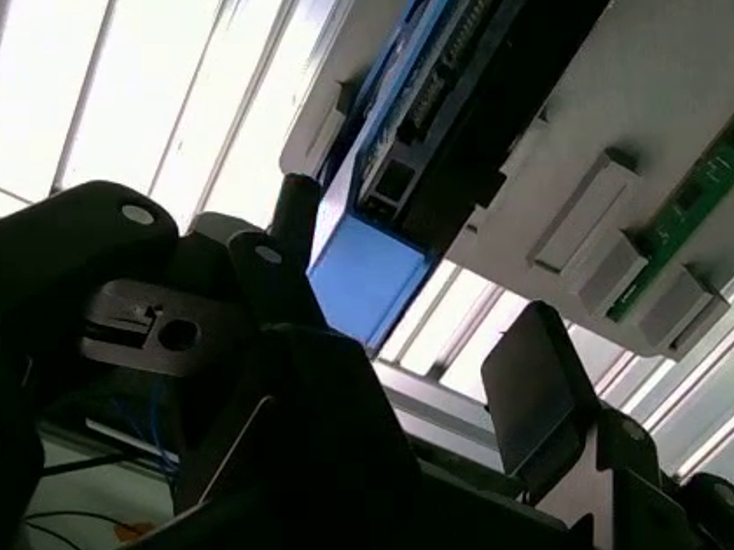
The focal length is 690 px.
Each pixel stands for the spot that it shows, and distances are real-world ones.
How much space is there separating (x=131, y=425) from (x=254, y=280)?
126.0 centimetres

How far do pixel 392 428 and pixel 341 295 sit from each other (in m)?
0.073

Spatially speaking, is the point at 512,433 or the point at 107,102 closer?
the point at 512,433

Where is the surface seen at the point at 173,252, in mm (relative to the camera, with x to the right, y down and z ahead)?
(-30, -3, 108)

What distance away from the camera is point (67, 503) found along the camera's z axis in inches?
53.05

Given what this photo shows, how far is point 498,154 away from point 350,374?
0.232ft

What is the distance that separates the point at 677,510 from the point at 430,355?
10.07 inches

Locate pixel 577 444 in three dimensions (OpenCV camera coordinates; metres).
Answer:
(0.036, 0.029, 0.116)

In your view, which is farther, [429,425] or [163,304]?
[429,425]

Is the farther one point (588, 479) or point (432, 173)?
point (432, 173)

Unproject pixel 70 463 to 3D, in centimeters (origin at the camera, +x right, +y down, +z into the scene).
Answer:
(-54.4, 34.7, 124.2)

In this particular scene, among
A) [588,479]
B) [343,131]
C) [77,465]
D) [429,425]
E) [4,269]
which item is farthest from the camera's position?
[77,465]

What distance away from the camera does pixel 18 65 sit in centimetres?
28.8

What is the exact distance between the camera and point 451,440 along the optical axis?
375mm

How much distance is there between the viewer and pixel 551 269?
1.009ft

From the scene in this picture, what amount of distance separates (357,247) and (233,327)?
50mm

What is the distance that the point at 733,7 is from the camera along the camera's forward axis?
264mm

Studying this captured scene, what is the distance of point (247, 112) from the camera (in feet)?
0.967

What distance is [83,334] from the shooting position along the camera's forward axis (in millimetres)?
96

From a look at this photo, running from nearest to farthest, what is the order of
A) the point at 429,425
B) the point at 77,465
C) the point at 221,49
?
the point at 221,49 → the point at 429,425 → the point at 77,465

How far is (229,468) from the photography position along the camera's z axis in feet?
0.302

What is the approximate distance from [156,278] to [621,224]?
246 mm

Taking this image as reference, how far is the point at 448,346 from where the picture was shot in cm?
34.7
